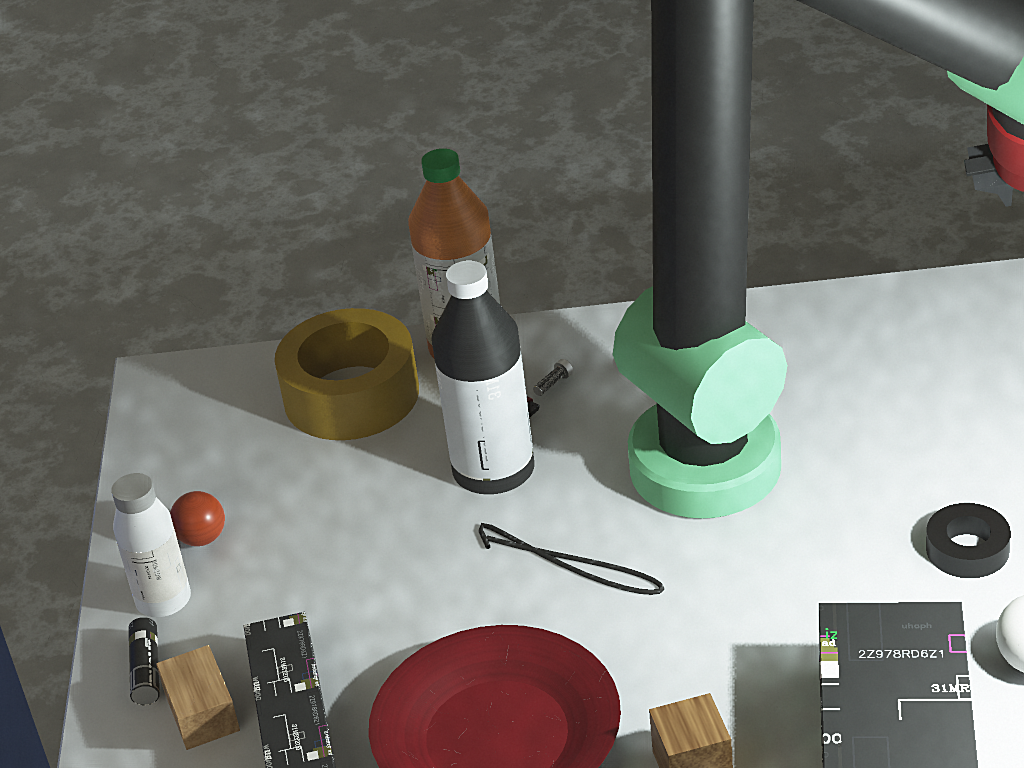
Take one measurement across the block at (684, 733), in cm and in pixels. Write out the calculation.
True span: about 5.1 cm
Edge pixels: (651, 736), (726, 730)
Span in pixels = sqrt((726 - 651)^2 + (736 - 730)^2) = 75 px
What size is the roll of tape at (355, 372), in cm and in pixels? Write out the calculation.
True span: about 11.0 cm
Edge pixels: (280, 387), (414, 361)
Span in pixels = sqrt((414 - 280)^2 + (387 - 361)^2) = 136 px
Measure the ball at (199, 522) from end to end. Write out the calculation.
True span: about 4.1 cm
Edge pixels: (191, 492), (205, 544)
Span in pixels = sqrt((205 - 191)^2 + (544 - 492)^2) = 54 px
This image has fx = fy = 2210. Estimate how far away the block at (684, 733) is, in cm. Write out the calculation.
Distance = focal length * true span / span in pixels = 2210 * 5.1 / 75 = 150.3 cm
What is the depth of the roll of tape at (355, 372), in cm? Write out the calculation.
Distance = focal length * true span / span in pixels = 2210 * 11.0 / 136 = 178.8 cm
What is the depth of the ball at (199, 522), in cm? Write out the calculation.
Distance = focal length * true span / span in pixels = 2210 * 4.1 / 54 = 167.8 cm
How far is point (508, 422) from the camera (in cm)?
168.9
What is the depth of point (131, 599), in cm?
167.8
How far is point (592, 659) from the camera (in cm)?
155.3
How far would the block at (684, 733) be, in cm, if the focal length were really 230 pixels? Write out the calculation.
Distance = focal length * true span / span in pixels = 230 * 5.1 / 75 = 15.6 cm
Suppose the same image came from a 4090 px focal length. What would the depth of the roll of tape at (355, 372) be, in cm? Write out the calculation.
Distance = focal length * true span / span in pixels = 4090 * 11.0 / 136 = 330.8 cm
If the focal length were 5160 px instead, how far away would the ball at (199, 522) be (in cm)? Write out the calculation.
Distance = focal length * true span / span in pixels = 5160 * 4.1 / 54 = 391.8 cm
